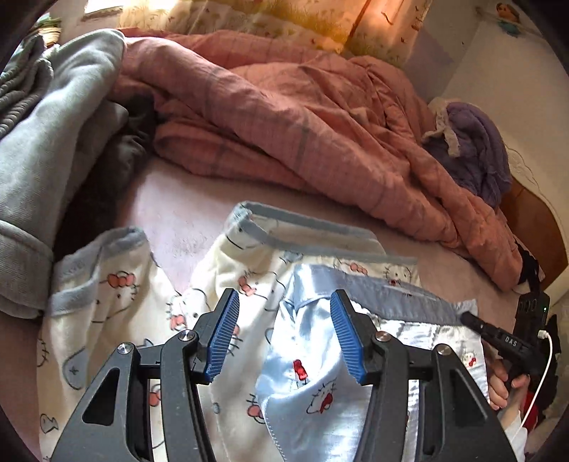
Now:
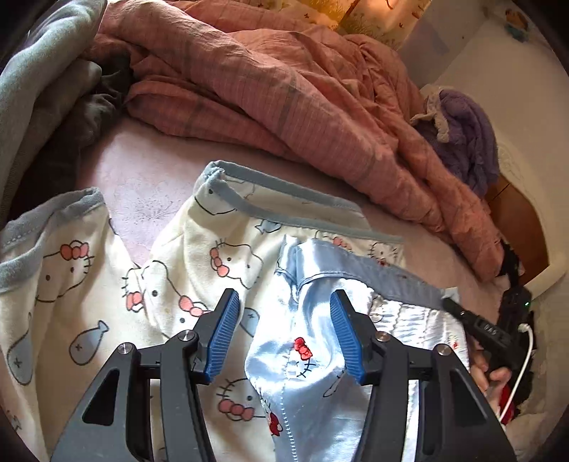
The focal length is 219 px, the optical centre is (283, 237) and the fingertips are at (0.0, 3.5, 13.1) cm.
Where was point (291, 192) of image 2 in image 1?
[310, 225]
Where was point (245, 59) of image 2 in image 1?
[260, 103]
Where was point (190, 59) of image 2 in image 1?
[209, 103]
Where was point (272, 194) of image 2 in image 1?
[294, 228]
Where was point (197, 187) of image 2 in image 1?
[227, 226]
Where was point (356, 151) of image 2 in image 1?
[368, 181]
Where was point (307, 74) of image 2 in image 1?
[318, 109]
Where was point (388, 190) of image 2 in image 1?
[401, 213]
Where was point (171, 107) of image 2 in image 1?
[197, 149]
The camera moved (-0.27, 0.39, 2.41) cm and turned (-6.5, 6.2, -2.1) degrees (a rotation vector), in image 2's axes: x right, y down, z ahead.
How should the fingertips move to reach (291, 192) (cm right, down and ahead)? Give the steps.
In image 1: (310, 225)
Lens distortion: small
With the camera's turn undone = (310, 225) rotated by (6.5, -6.2, 2.1) degrees = (287, 201)
Disparity in y = 201 - 192 = 9 px, too small to triangulate
Depth ≈ 19.0 cm
Right of the camera = (x - centre x) · depth / focal length = (291 - 283) · 19.0 / 219 = 0.7 cm
Down from the camera = (y - centre y) · depth / focal length = (192 - 237) · 19.0 / 219 = -3.9 cm
Offset = (right, down, depth) - fingertips = (0.7, -3.9, 19.0) - (0.0, 3.5, 13.1) = (0.7, -7.4, 5.9) cm
Would the fingertips close on that exact spot? no
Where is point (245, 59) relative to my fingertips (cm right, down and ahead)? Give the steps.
In image 1: (260, 103)
Lens distortion: too large to triangulate
Depth ≈ 15.4 cm
Right of the camera ≈ -3.6 cm
Down from the camera ≈ -16.9 cm
Offset = (right, down, depth) - fingertips = (-3.6, -16.9, 15.4) - (0.0, 3.5, 13.1) = (-3.6, -20.4, 2.3) cm
Would the fingertips close on that exact spot? no
